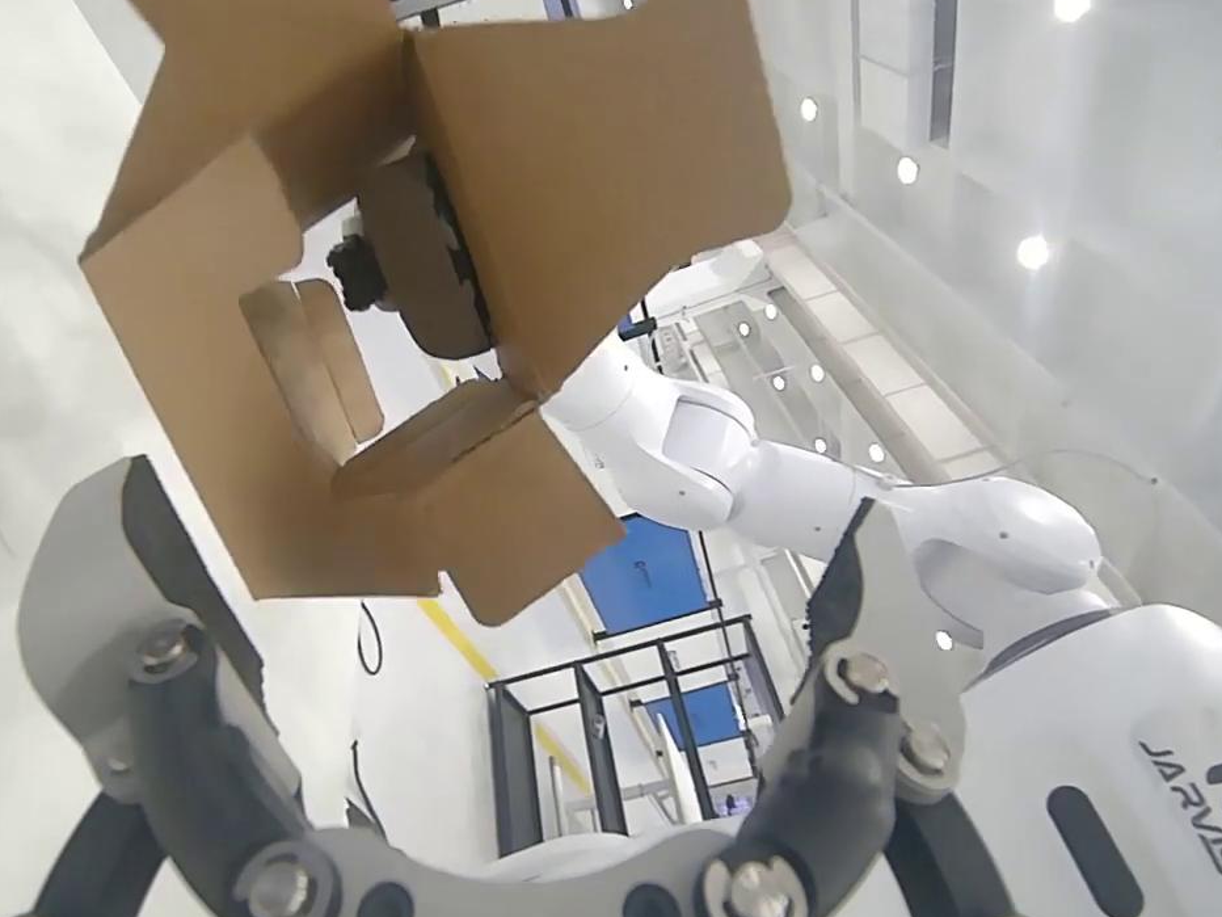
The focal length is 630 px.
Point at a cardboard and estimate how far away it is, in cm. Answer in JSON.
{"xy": [607, 151], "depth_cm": 10.0}
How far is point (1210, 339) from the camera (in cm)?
293.6
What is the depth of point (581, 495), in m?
0.13
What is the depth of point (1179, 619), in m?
0.39
